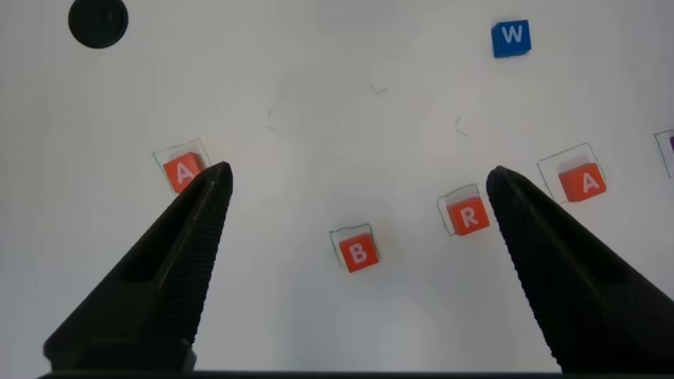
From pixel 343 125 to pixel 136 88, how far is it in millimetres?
207

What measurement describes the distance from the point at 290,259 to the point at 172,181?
13.2 centimetres

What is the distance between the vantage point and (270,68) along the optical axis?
33.3 centimetres

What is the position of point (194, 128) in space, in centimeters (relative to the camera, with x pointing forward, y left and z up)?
(33.1, 13.3, 5.8)

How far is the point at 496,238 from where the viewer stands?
332 millimetres

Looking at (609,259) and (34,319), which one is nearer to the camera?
(609,259)

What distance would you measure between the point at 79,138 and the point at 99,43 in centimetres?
9.5

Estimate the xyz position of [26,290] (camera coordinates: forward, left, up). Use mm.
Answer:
(327, 295, -99)

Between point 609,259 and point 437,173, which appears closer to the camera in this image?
point 609,259

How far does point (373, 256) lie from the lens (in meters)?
0.317

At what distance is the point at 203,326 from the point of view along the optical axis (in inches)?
12.87

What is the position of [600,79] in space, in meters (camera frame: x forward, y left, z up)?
(0.336, -0.270, 0.109)

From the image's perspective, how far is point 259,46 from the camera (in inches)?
13.10

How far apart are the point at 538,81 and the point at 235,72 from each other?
0.300 meters

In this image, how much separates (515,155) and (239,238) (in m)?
0.282

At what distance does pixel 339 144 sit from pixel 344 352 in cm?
20.1

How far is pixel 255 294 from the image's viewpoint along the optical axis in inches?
12.93

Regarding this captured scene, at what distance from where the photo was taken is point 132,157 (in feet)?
1.083

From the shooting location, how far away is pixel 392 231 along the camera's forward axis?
33.1 cm

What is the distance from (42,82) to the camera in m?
0.331
